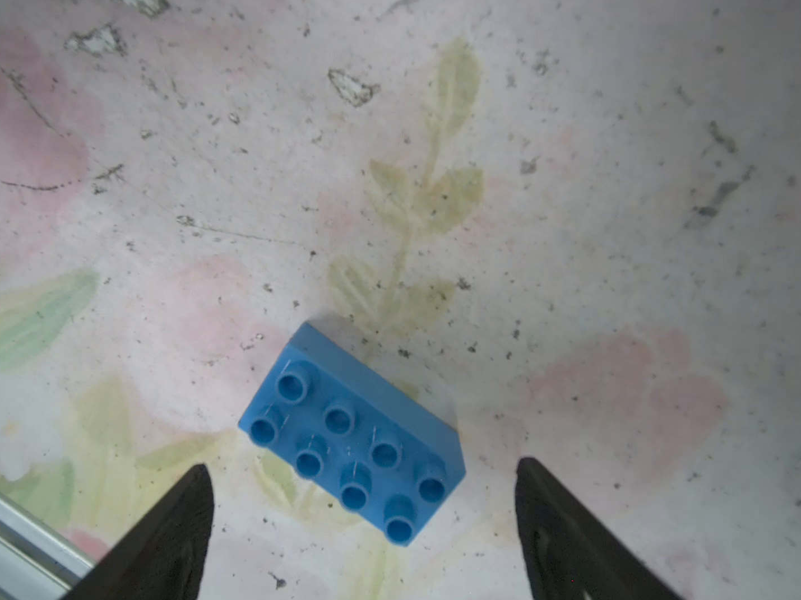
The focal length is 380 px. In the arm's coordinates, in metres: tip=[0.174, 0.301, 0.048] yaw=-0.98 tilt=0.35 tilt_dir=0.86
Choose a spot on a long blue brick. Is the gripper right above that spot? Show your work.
Long blue brick: at (353, 435)
Going straight down, the gripper lands at: (366, 453)
Gap right in the image ≈ -0.004 m
Gap up in the image ≈ 0.004 m
Image right, in the arm's axes = (cos(yaw), sin(yaw)) = (cos(-0.98), sin(-0.98)) = (0.557, -0.830)
Image up, in the arm's axes = (-sin(yaw), cos(yaw)) = (0.830, 0.557)
Move = gap right · image right + gap up · image up = -0.004 · (0.557, -0.830) + 0.004 · (0.830, 0.557) = (0.001, 0.006) m
Goal = tip + move = (0.174, 0.301) + (0.001, 0.006) = (0.175, 0.307) m
Length of the move = √(0.001² + 0.006²) = 0.006 m
Lined up (within 0.02 m)? 0.006 < 0.02, so yes
